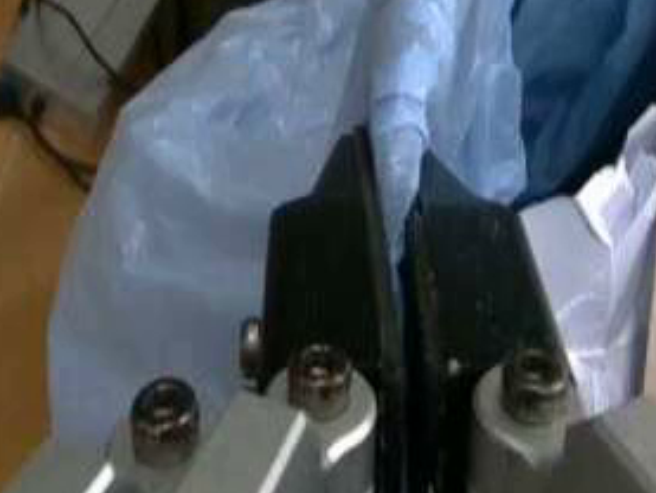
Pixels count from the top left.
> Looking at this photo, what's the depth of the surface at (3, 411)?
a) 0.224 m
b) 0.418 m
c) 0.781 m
c
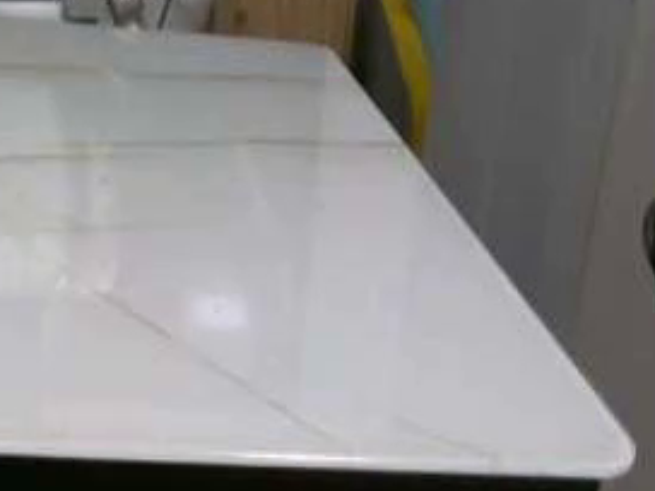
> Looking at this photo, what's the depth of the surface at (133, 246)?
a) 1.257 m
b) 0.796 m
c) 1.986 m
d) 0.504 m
d
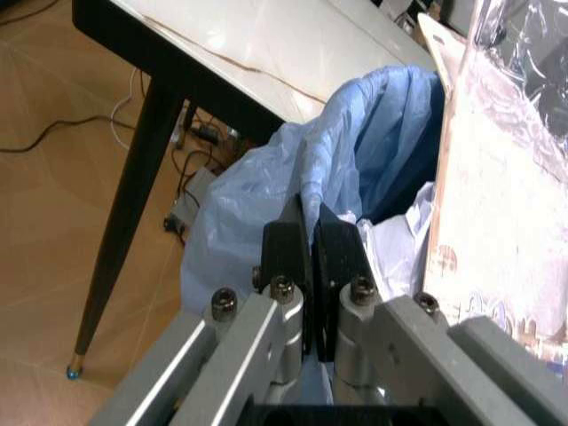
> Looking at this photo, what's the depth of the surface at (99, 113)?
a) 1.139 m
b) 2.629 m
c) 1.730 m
a
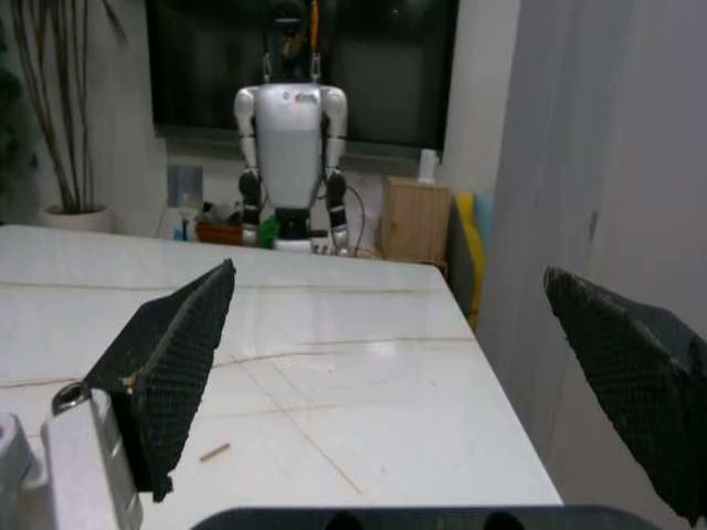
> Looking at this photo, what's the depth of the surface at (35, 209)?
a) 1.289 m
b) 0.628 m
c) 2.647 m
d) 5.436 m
c
